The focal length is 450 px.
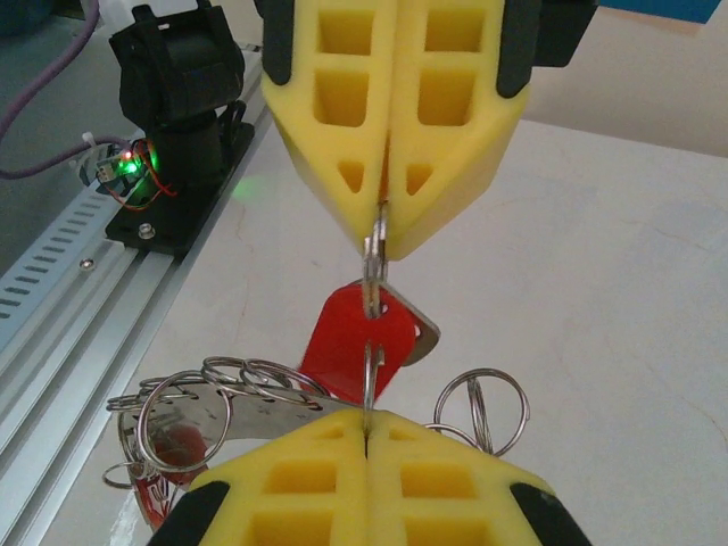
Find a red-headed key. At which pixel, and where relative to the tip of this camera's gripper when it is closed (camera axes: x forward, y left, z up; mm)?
[353,336], offset (6, 3, 20)

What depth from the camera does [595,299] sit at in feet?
1.273

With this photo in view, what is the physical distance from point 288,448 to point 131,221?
1.173 feet

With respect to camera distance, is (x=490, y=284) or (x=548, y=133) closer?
(x=490, y=284)

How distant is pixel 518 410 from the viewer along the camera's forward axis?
30.9 centimetres

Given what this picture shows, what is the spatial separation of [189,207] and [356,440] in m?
0.359

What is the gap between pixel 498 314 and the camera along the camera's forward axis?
0.365 meters

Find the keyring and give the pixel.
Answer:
(262, 415)

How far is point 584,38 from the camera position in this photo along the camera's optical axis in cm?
57.1

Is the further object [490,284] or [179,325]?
[490,284]

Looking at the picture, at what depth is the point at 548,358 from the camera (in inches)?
13.43

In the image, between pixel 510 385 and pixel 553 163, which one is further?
pixel 553 163

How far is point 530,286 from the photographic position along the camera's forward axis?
1.281 feet

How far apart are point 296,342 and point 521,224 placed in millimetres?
258

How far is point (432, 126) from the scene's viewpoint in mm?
83

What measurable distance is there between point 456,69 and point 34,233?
0.407m

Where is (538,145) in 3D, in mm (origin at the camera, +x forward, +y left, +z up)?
(552, -219, 159)

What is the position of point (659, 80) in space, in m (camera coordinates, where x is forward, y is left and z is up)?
(0.596, -0.400, 0.260)

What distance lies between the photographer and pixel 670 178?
1.762 feet
